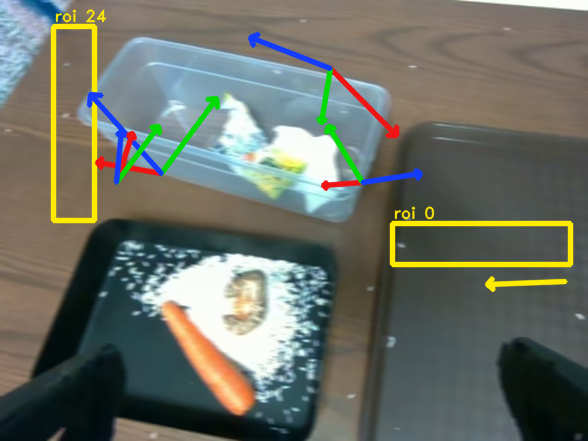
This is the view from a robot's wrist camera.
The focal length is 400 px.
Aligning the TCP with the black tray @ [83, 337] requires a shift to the left.
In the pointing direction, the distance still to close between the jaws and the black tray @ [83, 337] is 0.246 m.
